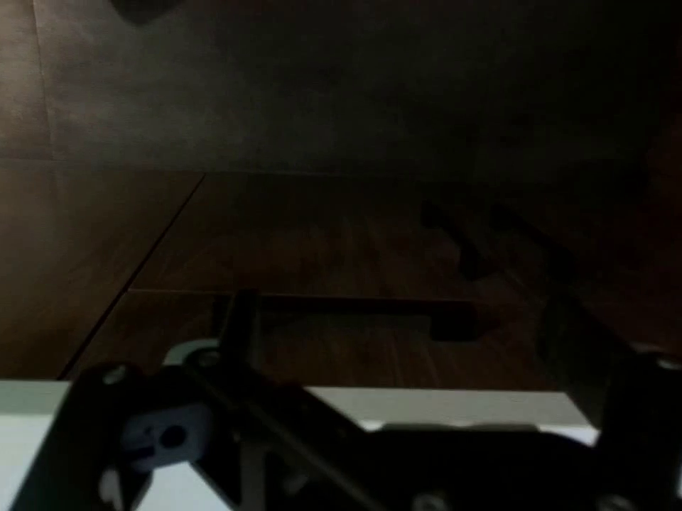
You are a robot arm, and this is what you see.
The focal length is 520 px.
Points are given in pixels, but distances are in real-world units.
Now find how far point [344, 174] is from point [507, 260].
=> The straight-line distance between point [507, 260] and point [344, 174] is 54.9 centimeters.
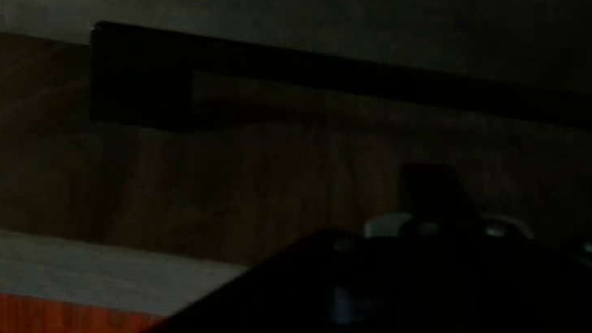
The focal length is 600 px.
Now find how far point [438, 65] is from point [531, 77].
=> The straight-line distance between point [531, 77] and point [438, 65] is 15.1 centimeters.
